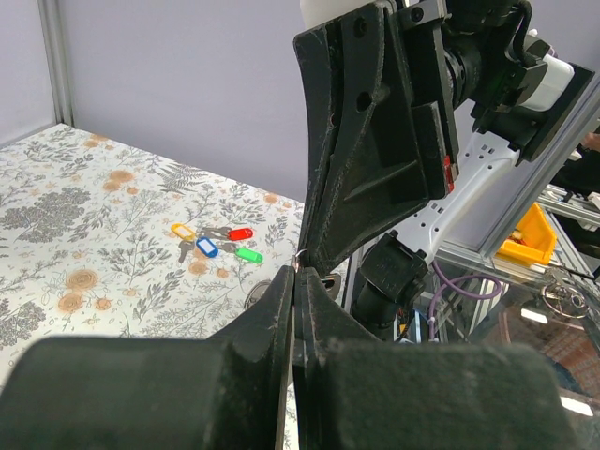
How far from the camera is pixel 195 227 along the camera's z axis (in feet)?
2.151

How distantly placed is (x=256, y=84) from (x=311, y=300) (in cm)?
71.4

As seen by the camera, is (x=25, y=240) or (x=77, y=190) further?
(x=77, y=190)

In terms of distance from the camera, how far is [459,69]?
0.708 feet

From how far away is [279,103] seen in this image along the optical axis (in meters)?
0.748

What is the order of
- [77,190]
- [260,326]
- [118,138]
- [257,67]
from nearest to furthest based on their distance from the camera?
[260,326], [77,190], [257,67], [118,138]

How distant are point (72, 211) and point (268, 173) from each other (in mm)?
400

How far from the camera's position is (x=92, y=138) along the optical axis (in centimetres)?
80.6

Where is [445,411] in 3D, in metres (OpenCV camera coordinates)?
(0.012, 0.015, 0.030)

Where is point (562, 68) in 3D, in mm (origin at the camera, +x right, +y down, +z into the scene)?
(289, -178, 399)

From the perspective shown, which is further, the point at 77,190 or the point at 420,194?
the point at 77,190

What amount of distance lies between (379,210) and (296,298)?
89 mm

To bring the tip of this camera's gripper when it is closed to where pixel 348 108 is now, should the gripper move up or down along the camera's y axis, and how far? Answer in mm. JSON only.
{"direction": "up", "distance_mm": 74}

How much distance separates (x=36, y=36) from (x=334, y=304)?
0.933 meters

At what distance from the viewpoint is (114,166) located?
2.436 feet

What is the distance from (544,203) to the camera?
3.786ft

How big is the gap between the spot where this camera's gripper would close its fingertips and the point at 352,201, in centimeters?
4.7

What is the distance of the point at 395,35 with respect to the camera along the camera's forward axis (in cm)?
16.3

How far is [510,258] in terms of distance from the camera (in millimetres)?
835

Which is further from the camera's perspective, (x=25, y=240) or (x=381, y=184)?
(x=25, y=240)

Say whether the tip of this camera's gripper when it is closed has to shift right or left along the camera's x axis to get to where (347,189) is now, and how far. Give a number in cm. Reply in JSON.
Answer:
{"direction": "right", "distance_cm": 2.4}

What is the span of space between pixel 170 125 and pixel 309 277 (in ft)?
2.643

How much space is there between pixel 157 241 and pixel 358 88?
0.521 meters

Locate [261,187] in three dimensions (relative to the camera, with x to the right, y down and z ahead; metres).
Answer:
(-0.098, -0.101, 0.866)

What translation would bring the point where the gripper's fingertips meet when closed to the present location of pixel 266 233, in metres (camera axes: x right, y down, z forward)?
(-0.063, -0.011, 0.542)

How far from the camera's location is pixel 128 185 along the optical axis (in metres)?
0.704

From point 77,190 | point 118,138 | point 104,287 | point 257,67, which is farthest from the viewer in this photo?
point 118,138
